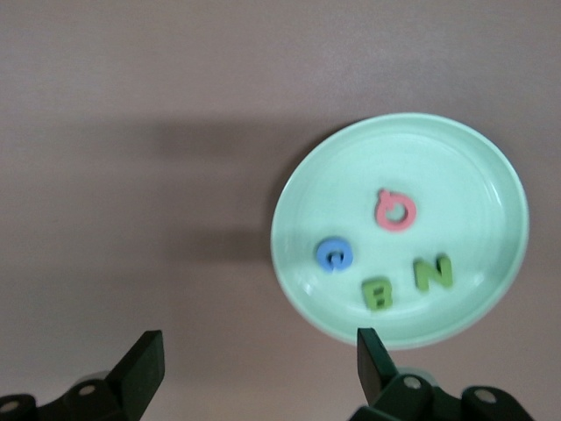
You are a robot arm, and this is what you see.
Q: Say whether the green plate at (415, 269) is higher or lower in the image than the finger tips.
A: higher
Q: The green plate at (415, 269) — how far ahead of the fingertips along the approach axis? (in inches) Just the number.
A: 5.0
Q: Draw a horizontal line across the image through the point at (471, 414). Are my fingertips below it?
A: no
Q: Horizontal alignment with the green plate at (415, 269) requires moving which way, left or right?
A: right
